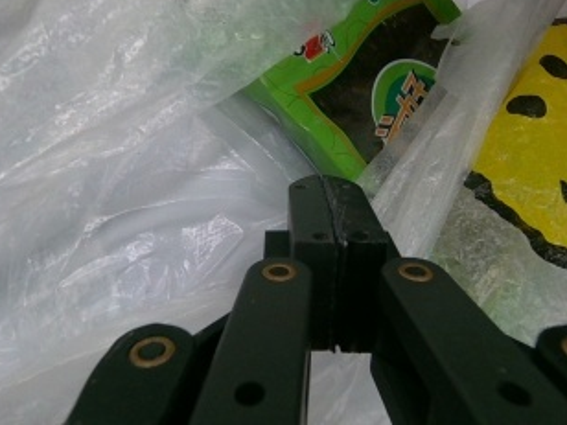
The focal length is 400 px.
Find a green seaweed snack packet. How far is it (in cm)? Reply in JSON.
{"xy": [345, 89], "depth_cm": 13.7}
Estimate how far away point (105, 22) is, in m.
0.125
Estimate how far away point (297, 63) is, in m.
0.129
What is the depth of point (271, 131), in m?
0.141
